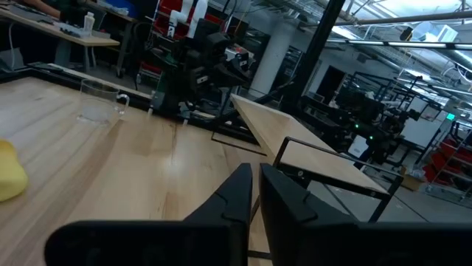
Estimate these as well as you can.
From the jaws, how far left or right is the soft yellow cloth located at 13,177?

left 26.6cm

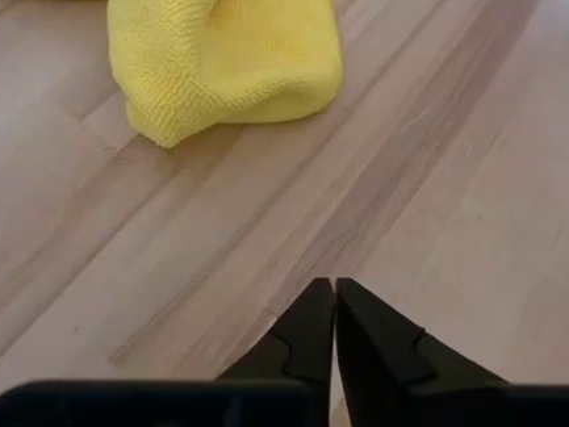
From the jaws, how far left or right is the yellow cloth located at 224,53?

left 4.2cm

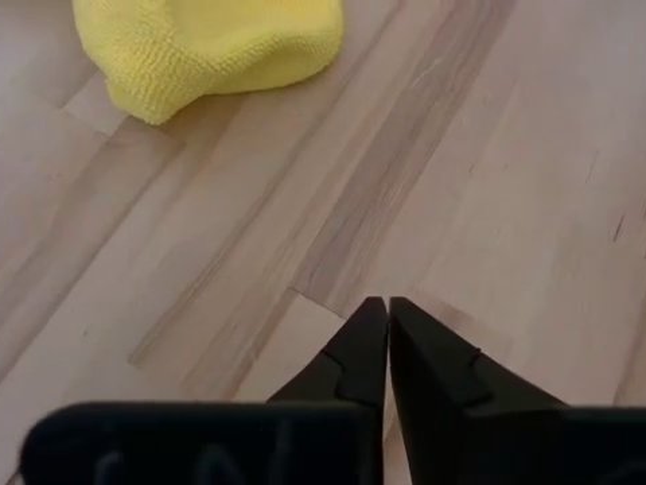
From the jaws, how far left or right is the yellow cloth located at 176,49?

left 6.7cm

